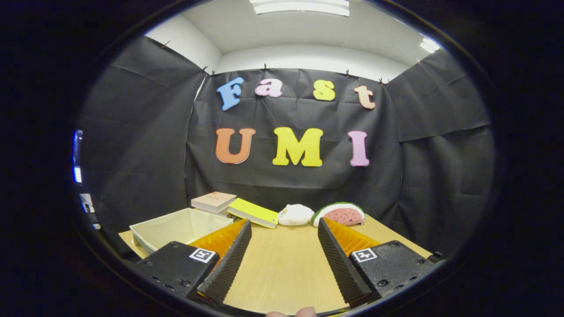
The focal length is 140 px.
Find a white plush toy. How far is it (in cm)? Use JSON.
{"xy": [294, 216], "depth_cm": 65.9}
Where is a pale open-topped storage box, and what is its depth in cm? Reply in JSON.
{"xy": [183, 226], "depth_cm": 33.6}
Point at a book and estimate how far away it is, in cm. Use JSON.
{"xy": [247, 210], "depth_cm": 64.8}
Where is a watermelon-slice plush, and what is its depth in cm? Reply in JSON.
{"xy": [343, 212], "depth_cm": 63.5}
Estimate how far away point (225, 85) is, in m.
1.06
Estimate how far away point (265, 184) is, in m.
0.99
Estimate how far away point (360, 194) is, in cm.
98.2
